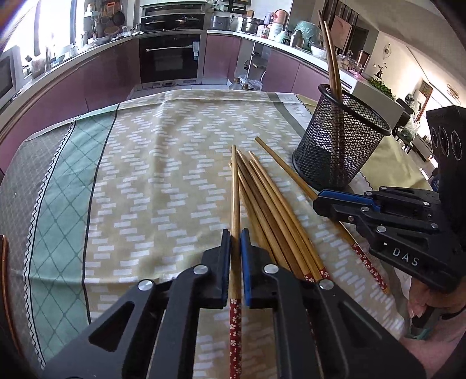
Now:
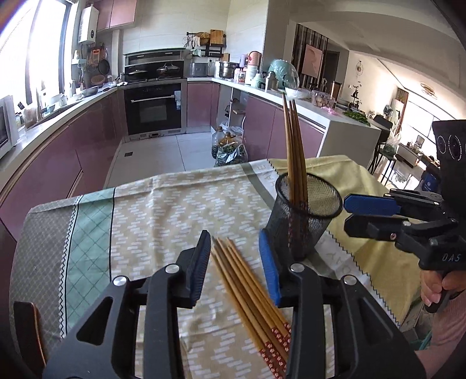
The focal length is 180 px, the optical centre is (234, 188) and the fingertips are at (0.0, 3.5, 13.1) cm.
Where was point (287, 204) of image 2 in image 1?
[333, 102]
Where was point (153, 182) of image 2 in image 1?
[166, 95]
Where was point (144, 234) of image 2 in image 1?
[146, 142]
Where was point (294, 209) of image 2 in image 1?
[341, 107]
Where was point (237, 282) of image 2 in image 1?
[262, 204]
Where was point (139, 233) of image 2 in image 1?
[139, 141]
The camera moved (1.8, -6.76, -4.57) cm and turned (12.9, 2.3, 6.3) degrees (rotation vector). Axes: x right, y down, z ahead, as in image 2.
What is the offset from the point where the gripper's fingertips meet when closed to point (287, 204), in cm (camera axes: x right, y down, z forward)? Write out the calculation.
Match in image 1: (333, 102)
Lens distortion: too large to triangulate
Estimated depth: about 18.3 cm
Right of the camera: about 5.6 cm
Down from the camera: about 1.6 cm
Offset = (right, down, depth) - fingertips = (5.6, 1.6, 18.3) - (0.0, 3.5, 13.1) = (5.6, -1.9, 5.2) cm
Between the fingers? no
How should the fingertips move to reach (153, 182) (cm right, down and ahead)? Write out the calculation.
Match in image 1: (166, 95)
Lens distortion: too large to triangulate
Estimated depth: about 32.1 cm
Right of the camera: about -15.5 cm
Down from the camera: about -1.3 cm
Offset = (right, down, depth) - fingertips = (-15.5, -1.3, 32.1) - (0.0, 3.5, 13.1) = (-15.5, -4.8, 19.0) cm
Between the fingers? no
